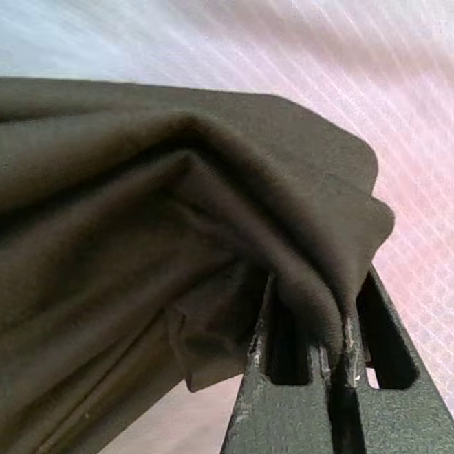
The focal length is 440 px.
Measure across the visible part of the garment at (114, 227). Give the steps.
True span ≈ 12.0 cm
Edge pixels: (113, 435), (115, 85)
Apparent span = sqrt((115 - 113)^2 + (435 - 85)^2) = 350 px
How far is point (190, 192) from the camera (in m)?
0.14
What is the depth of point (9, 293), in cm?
13.0
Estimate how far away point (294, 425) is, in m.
0.07
